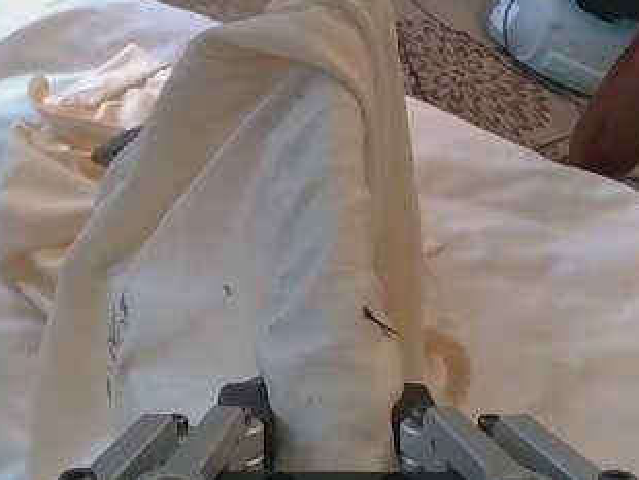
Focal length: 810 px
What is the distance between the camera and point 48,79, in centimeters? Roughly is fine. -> 71 cm
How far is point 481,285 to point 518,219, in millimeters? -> 120 mm
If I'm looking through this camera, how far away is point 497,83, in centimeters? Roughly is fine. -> 243 cm
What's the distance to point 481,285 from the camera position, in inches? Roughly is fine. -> 27 in
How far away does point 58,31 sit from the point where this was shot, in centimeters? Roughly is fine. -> 75 cm
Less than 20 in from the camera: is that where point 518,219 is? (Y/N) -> N
